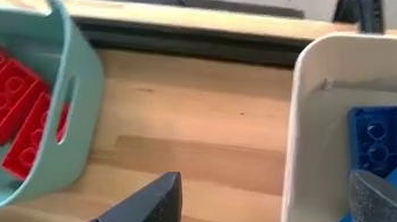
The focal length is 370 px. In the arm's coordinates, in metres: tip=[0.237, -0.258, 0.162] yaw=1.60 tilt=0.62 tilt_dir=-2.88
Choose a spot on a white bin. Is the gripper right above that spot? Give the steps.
White bin: pixel (313, 173)
Where the gripper would land: (281, 198)
Offset right in the picture: about 0.021 m
Offset up in the picture: about 0.021 m
Picture right, in the arm's axes = (cos(yaw), sin(yaw)) = (cos(1.60), sin(1.60)) = (-0.029, 1.000)
Picture up, in the arm's axes = (-sin(yaw), cos(yaw)) = (-1.000, -0.029)
Move = offset right * picture right + offset up * picture up = 0.021 * (-0.029, 1.000) + 0.021 * (-1.000, -0.029) = (-0.022, 0.020) m
Target = tip + move = (0.237, -0.258) + (-0.022, 0.020) = (0.215, -0.238) m
Distance to move = sqrt((-0.022)^2 + 0.020^2) = 0.030 m
Lined up (within 0.02 m)? 0.030 >= 0.02, so no
